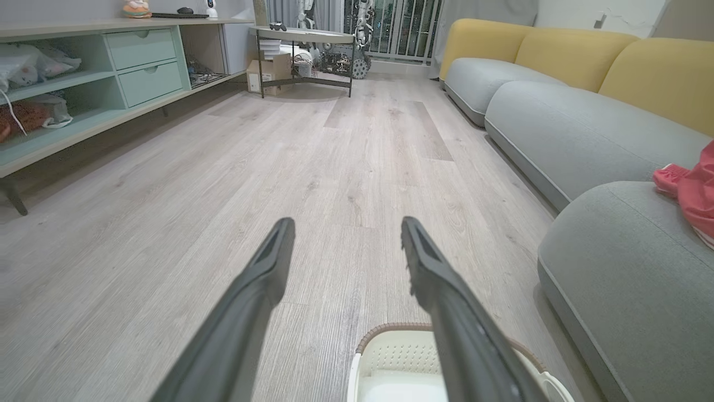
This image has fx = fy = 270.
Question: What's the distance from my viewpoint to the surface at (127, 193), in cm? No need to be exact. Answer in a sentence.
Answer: The distance between the lens and the surface at (127, 193) is 97 cm.

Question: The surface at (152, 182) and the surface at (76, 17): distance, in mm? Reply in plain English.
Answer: Straight-line distance, the surface at (152, 182) to the surface at (76, 17): 949 mm.

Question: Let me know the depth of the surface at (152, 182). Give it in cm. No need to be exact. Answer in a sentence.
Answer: The z-distance from the camera to the surface at (152, 182) is 104 cm.

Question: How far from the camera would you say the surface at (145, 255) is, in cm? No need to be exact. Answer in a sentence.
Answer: The camera sees the surface at (145, 255) at a depth of 73 cm.

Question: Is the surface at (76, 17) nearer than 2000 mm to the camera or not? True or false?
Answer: True

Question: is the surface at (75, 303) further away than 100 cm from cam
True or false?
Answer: False

